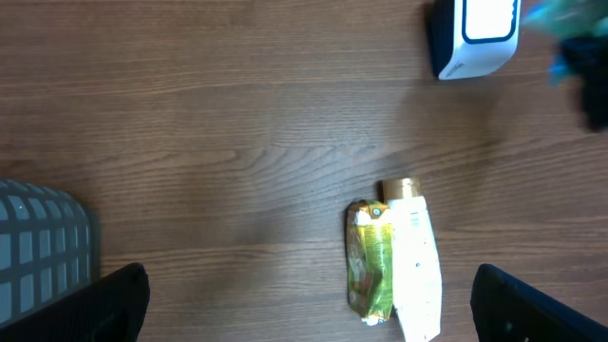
What lateral correction lines the TCP up with the grey basket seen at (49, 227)? [cm] A rough figure will do.
left 24cm
Is the grey basket beyond where the jaws end up after a 9.6cm advance along their pointing direction? Write 1 for yes and 0 for no.
1
